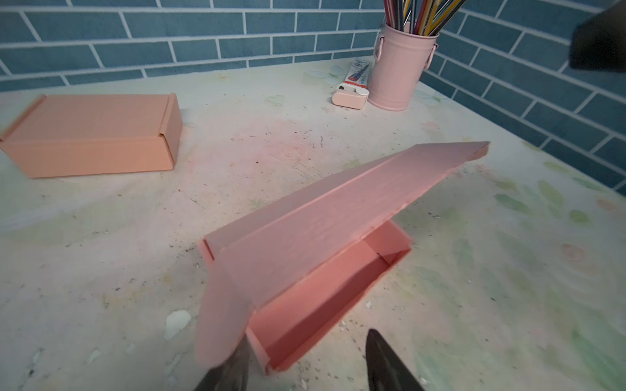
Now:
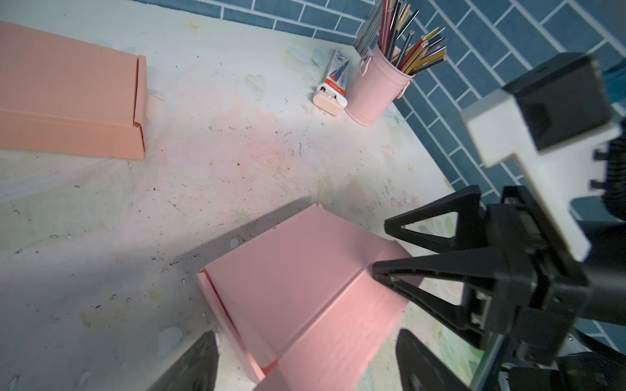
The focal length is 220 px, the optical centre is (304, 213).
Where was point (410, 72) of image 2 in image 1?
[430, 33]
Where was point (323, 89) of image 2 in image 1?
[341, 88]
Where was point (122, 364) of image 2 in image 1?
[129, 345]
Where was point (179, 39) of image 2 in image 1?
[211, 87]
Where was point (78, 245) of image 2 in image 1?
[111, 238]
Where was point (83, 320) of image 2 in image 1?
[103, 301]
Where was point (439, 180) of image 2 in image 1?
[516, 145]
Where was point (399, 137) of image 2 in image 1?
[443, 113]
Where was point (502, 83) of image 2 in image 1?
[569, 4]
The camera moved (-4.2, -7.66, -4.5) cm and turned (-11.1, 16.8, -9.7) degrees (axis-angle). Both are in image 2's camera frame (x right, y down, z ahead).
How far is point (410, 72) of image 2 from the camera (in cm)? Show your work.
Match in image 1: (430, 33)
Lens distortion: small, but non-square pixels can throw off triangulation
Depth by eye ≈ 41.0 cm
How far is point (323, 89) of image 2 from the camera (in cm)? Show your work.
Match in image 1: (341, 88)
Lens distortion: small, but non-square pixels can throw off triangulation
Depth by eye ≈ 44.7 cm
